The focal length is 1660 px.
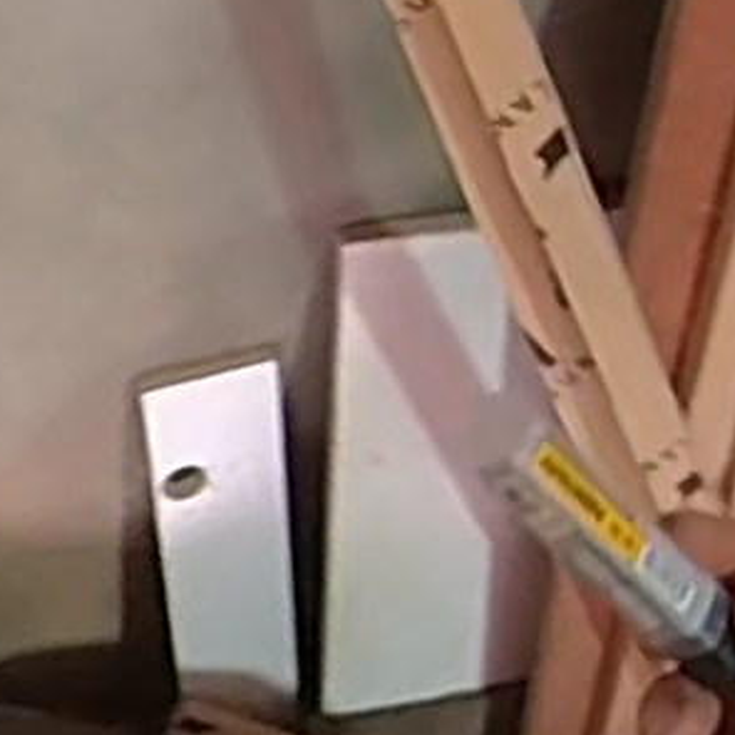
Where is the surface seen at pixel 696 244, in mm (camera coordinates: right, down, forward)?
(206, -78, 1056)

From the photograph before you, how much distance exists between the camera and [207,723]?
142.1cm

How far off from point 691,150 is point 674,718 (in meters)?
0.651

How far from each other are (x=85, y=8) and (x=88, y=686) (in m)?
0.778

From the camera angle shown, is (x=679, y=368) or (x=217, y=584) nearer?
(x=679, y=368)

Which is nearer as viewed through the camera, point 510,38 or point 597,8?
point 510,38

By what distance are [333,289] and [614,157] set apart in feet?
0.759

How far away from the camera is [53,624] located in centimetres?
144.7

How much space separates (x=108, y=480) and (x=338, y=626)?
0.236m

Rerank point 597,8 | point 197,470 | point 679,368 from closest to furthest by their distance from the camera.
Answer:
point 597,8 → point 679,368 → point 197,470

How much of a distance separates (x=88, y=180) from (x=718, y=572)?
0.637 m

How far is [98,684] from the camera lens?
4.839 ft

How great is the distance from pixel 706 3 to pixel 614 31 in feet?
0.214

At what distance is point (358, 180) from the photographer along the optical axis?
1.121 m

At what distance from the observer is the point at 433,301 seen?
1185 millimetres

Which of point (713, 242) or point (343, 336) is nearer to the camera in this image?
point (713, 242)

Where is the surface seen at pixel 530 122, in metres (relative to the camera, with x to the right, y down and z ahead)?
(0.082, -0.124, 0.840)

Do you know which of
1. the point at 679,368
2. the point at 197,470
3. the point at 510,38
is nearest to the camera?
the point at 510,38

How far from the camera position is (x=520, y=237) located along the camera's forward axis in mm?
920

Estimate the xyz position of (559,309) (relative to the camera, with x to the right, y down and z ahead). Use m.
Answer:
(0.110, -0.034, 0.966)

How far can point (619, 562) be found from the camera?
0.414 meters

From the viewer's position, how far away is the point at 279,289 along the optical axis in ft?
3.849

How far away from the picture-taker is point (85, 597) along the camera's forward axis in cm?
144.2
